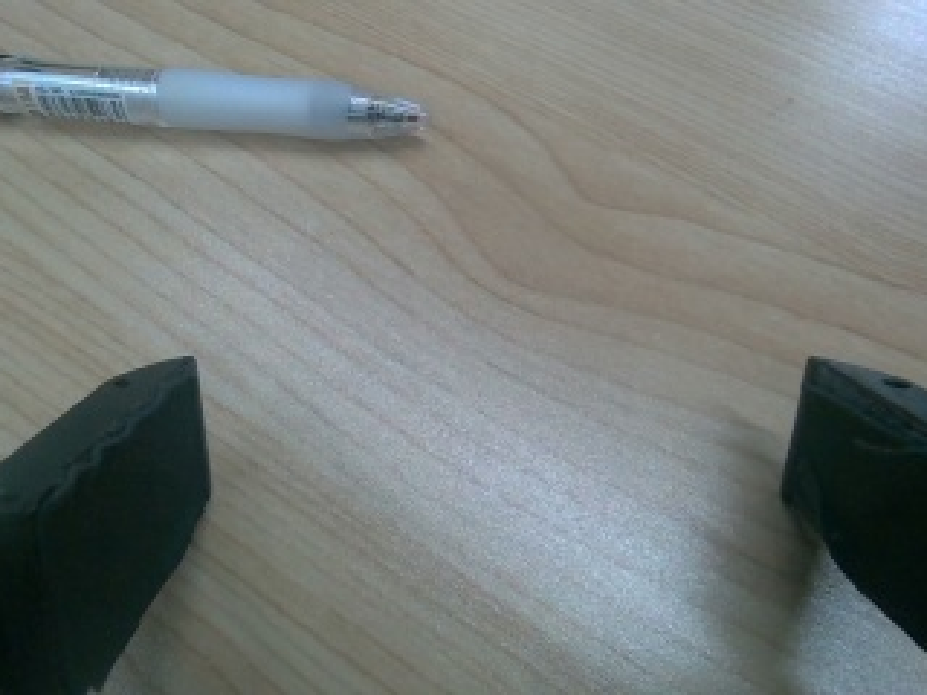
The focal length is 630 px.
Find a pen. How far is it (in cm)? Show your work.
Location: (172, 97)
Endpoints: (122, 123), (127, 68)
Span in pixels = √((127 - 122)² + (123 - 68)²) = 55 px
Actual span ≈ 1.1 cm
Distance from the camera = focal length × actual span / span in pixels = 630 × 1.1 / 55 = 12.6 cm
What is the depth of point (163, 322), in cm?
11.2
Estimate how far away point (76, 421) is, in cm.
7.0
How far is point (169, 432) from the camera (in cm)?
7.7
